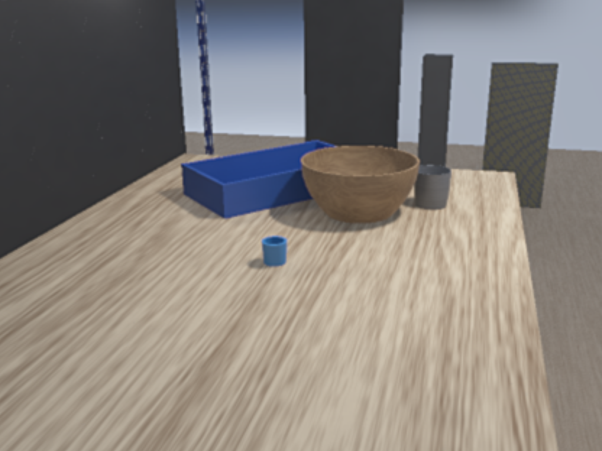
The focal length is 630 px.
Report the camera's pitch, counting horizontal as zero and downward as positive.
21°
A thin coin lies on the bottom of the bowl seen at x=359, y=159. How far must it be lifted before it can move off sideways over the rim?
9.8 cm
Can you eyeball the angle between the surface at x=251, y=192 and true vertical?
0°
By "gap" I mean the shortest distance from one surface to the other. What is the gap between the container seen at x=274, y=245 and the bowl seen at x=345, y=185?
15.3 cm
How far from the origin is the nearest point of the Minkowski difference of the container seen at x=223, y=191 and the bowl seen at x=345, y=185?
1.0 cm
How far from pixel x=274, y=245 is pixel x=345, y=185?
19.1 cm
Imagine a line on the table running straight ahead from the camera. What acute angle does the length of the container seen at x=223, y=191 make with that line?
56°
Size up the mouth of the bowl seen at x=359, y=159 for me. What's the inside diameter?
20.8 cm
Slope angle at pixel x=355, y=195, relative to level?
72°
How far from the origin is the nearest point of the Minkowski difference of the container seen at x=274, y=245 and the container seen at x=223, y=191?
19.9 cm
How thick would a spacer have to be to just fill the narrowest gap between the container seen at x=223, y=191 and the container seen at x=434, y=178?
13.0 cm
